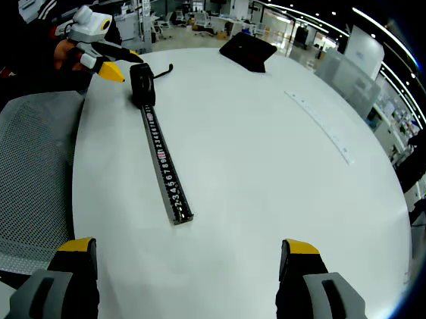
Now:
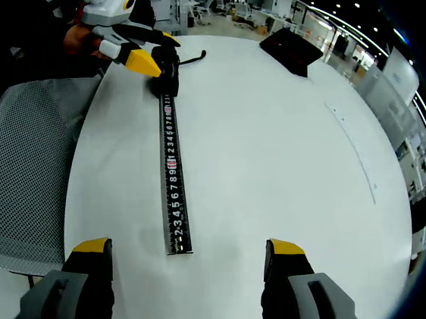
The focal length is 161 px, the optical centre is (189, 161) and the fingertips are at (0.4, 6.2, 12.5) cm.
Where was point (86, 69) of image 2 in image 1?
[74, 81]
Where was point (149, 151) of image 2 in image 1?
[140, 156]
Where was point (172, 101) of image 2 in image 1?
[152, 109]
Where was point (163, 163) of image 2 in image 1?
[157, 165]
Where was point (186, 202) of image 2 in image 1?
[185, 198]
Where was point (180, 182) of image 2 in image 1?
[175, 179]
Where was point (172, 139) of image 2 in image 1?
[159, 141]
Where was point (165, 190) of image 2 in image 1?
[164, 188]
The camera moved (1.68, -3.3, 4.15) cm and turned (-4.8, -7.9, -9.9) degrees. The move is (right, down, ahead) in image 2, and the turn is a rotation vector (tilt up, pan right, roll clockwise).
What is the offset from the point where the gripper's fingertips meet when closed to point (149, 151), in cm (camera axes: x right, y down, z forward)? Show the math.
In image 1: (140, 156)
Lens distortion: small
Without the rotation = (140, 156) rotated by (4.8, 7.9, 9.9) degrees = (166, 137)
Parallax in x = 166 − 149 = 17 px
Pixels from centre = 166 − 189 = -23 px
Depth = (focal length × move right − pixels from centre × move ahead) ÷ parallax = (161 × 1.68 − (-23) × 4.15) ÷ 17 = (270.48 − (-95.45)) ÷ 17 = 365.93 ÷ 17 = 21.5 cm
Right of the camera = (x − centre x) × depth ÷ focal length = (149 − 189) × 21.5 ÷ 161 = -5.3 cm
Down from the camera = (y − centre y) × depth ÷ focal length = (151 − 161) × 21.5 ÷ 161 = -1.3 cm
From the fingertips = (right, down, depth) − fingertips = (-5.3, -1.3, 21.5) − (0.4, 6.2, 12.5) = (-5.7, -7.5, 9.0) cm
Is that point where the fingertips would close? no
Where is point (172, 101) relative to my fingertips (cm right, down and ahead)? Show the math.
In image 1: (152, 109)
Lens distortion: too large to triangulate
Depth ≈ 24.6 cm
Right of the camera ≈ -2.7 cm
Down from the camera ≈ -9.8 cm
From the fingertips = (right, down, depth) − fingertips = (-2.7, -9.8, 24.6) − (0.4, 6.2, 12.5) = (-3.1, -16.0, 12.1) cm
Is that point where the fingertips would close? no
